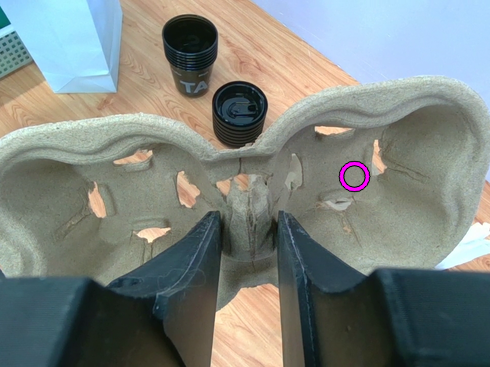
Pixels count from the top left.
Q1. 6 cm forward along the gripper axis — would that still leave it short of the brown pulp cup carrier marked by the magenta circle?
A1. no

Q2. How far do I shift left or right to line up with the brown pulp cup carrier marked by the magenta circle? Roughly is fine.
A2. right: 6 cm

